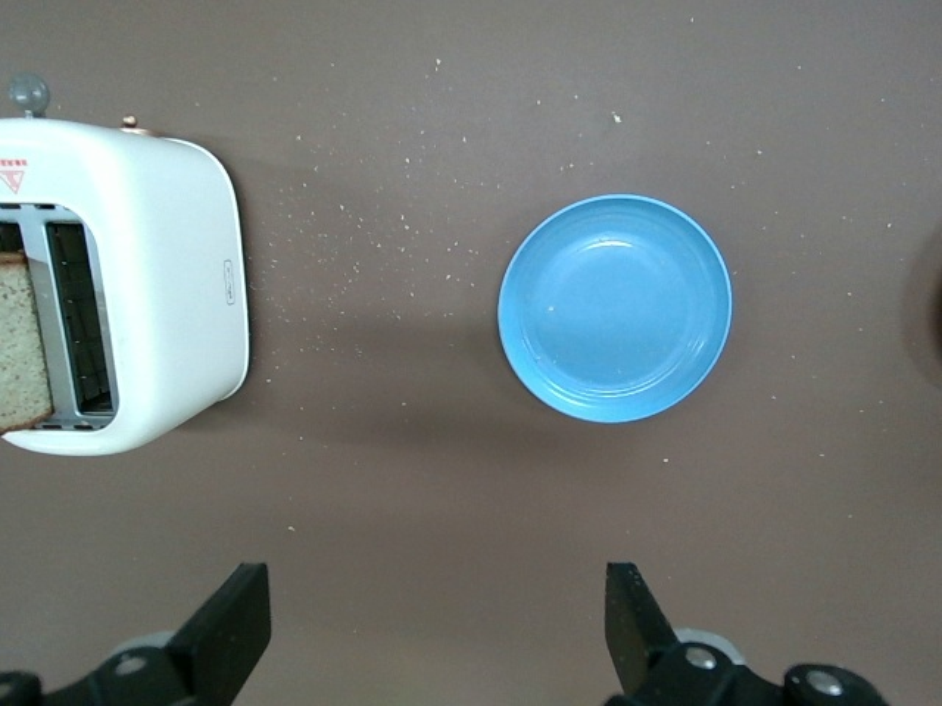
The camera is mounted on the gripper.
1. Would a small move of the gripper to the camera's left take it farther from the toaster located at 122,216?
No.
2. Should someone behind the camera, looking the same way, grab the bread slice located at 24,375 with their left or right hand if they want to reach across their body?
Right.
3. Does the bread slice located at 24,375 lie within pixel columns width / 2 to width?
No.
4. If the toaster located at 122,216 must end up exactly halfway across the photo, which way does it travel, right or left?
Right.
